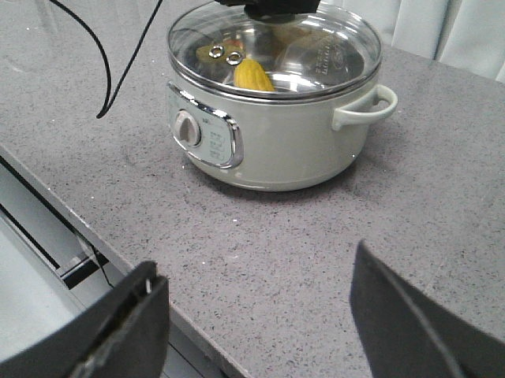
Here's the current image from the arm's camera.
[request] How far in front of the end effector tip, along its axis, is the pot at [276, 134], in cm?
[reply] about 27.2 cm
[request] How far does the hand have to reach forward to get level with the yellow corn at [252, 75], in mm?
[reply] about 394 mm
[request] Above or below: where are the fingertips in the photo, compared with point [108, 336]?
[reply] above
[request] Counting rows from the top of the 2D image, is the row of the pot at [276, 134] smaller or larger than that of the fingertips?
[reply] smaller
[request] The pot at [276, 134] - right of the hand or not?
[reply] yes
